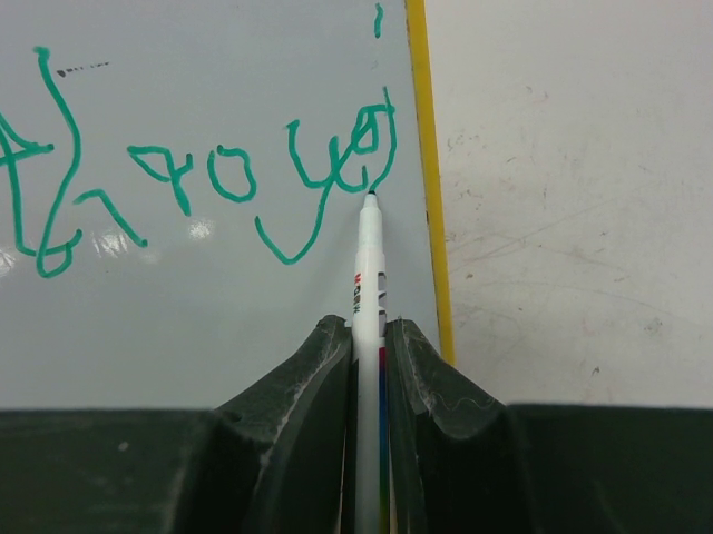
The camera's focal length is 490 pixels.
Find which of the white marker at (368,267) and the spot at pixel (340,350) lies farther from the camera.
the white marker at (368,267)
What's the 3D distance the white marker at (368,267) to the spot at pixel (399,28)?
~7.4 centimeters
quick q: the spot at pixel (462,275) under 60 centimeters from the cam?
yes
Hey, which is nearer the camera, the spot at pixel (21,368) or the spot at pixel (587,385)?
the spot at pixel (21,368)
